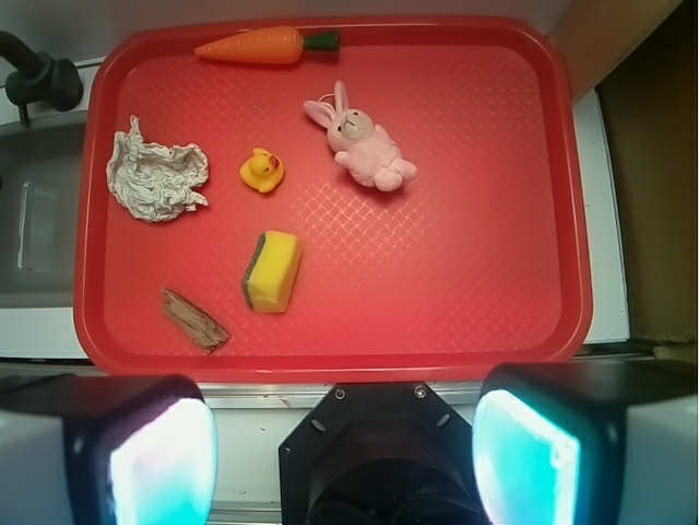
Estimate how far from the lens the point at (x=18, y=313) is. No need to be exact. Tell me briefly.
I'd say 12 in.
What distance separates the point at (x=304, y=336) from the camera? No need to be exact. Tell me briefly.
Its depth is about 11 in.
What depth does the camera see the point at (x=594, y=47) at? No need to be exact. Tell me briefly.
The camera is 10 in from the point at (x=594, y=47).
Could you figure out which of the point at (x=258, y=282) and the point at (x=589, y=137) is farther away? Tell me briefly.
I think the point at (x=589, y=137).
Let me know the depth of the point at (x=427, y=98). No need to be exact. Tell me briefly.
Somewhere near 12 in.
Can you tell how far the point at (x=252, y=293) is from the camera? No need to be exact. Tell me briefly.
It's roughly 10 in from the lens.
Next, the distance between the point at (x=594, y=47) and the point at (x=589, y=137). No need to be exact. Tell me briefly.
It comes to 3 in.
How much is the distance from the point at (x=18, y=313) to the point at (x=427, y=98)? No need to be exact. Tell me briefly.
~16 in
